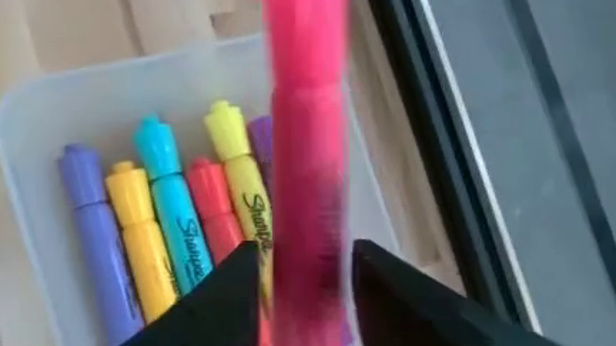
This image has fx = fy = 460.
**Say the depth of point (139, 126).
A. 5.4 centimetres
B. 8.6 centimetres
C. 13.7 centimetres
D. 21.8 centimetres**
D. 21.8 centimetres

**camera to point (240, 42) distance pls
A. 11.8 centimetres
B. 25.1 centimetres**
B. 25.1 centimetres

**What's the distance from my viewpoint to point (181, 215)?
A. 29.8 centimetres
B. 42.8 centimetres
C. 20.7 centimetres**
C. 20.7 centimetres

